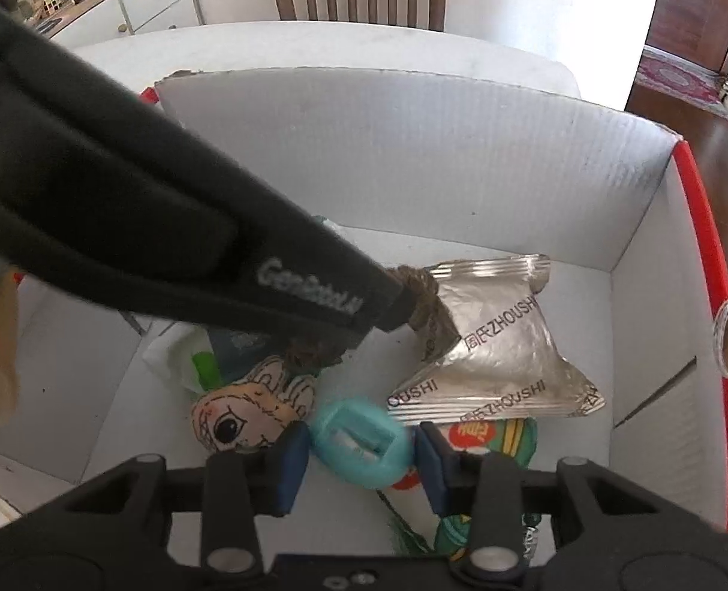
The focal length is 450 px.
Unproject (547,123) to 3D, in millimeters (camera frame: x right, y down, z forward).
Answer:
(85, -82, 186)

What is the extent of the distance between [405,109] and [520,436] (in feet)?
0.519

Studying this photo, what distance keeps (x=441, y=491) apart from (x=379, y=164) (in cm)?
18.2

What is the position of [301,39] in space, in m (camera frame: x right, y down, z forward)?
(-0.072, -0.303, 0.460)

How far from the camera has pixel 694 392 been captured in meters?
0.124

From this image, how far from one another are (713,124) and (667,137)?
2.340 meters

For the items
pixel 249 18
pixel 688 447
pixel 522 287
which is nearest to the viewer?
pixel 688 447

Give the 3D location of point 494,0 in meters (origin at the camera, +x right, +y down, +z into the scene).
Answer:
(0.333, -0.774, 0.939)

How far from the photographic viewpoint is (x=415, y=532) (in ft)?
0.505

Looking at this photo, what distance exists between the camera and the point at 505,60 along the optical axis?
0.409m

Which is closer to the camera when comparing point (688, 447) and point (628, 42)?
point (688, 447)

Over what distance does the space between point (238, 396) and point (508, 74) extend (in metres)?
0.391

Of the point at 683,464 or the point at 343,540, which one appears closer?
the point at 683,464

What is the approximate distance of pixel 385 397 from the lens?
0.704ft

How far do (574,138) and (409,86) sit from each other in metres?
0.081

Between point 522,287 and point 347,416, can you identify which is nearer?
point 347,416

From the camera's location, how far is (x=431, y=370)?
18.2 cm

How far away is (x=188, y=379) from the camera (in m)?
0.192

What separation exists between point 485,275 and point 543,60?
0.352m

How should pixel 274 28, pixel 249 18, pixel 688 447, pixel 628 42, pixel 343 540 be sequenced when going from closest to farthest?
pixel 688 447, pixel 343 540, pixel 274 28, pixel 628 42, pixel 249 18

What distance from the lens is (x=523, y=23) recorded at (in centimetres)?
96.7

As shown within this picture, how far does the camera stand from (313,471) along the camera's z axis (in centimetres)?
19.8

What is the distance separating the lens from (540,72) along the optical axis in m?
0.395
